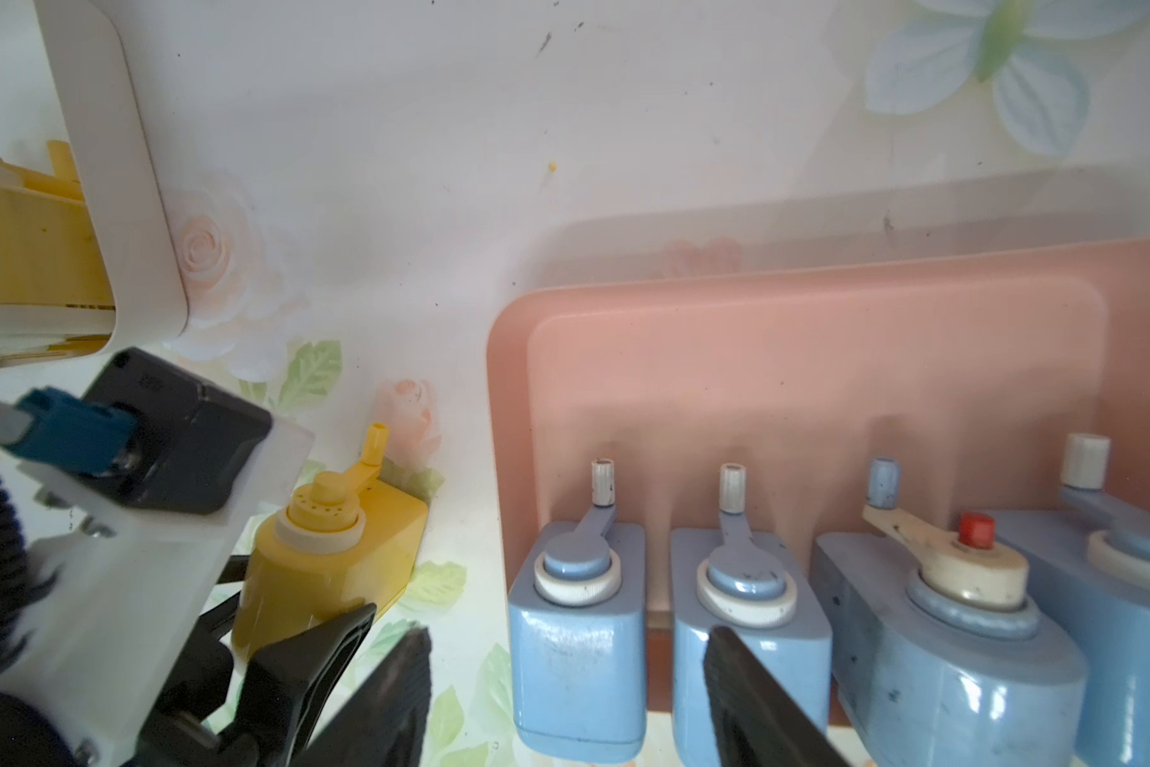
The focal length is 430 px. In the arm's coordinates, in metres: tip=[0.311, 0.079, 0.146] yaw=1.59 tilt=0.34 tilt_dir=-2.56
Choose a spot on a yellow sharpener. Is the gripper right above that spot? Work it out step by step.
Yellow sharpener: at (333, 555)
Going straight down, the gripper lands at: (615, 466)
Error right in the picture: about -0.115 m
Error up in the picture: about -0.027 m
Picture right, in the arm's axes = (cos(yaw), sin(yaw)) = (cos(1.59), sin(1.59)) = (-0.019, 1.000)
Picture up, in the arm's axes = (-sin(yaw), cos(yaw)) = (-1.000, -0.019)
Move = error right * picture right + error up * picture up = -0.115 * (-0.019, 1.000) + (-0.027) * (-1.000, -0.019) = (0.029, -0.114) m
Goal = tip + move = (0.311, 0.079) + (0.029, -0.114) = (0.340, -0.035) m
Length of the move = sqrt(0.029^2 + (-0.114)^2) = 0.118 m
Lined up (within 0.02 m)? 0.118 >= 0.02, so no
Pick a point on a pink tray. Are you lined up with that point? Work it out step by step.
Pink tray: at (947, 363)
Going straight down, the gripper lands at: (615, 466)
Error right in the picture: about 0.145 m
Error up in the picture: about 0.050 m
Picture right, in the arm's axes = (cos(yaw), sin(yaw)) = (cos(1.59), sin(1.59)) = (-0.019, 1.000)
Picture up, in the arm's axes = (-sin(yaw), cos(yaw)) = (-1.000, -0.019)
Move = error right * picture right + error up * picture up = 0.145 * (-0.019, 1.000) + 0.050 * (-1.000, -0.019) = (-0.053, 0.144) m
Goal = tip + move = (0.311, 0.079) + (-0.053, 0.144) = (0.258, 0.223) m
Length of the move = sqrt((-0.053)^2 + 0.144^2) = 0.153 m
Lined up (within 0.02 m)? 0.153 >= 0.02, so no
